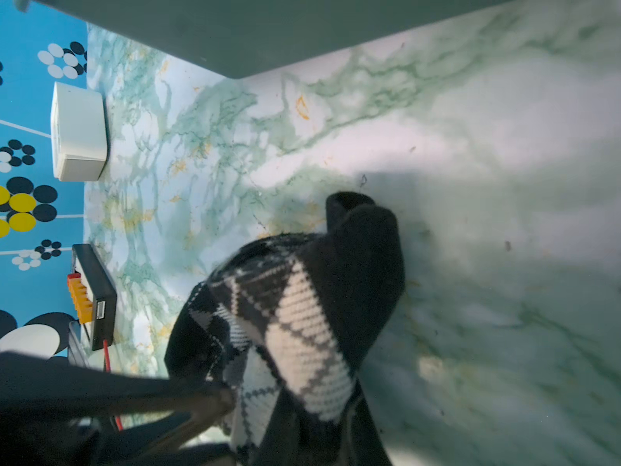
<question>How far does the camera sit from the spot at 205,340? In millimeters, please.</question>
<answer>about 153mm</answer>
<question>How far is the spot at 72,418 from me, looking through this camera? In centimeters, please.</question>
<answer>about 9cm</answer>
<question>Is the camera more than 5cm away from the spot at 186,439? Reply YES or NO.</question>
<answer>YES</answer>
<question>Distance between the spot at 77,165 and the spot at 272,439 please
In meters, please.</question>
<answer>about 0.38m</answer>
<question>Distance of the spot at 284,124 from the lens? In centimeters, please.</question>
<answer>about 13cm</answer>
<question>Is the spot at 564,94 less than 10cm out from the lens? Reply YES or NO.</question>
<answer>YES</answer>
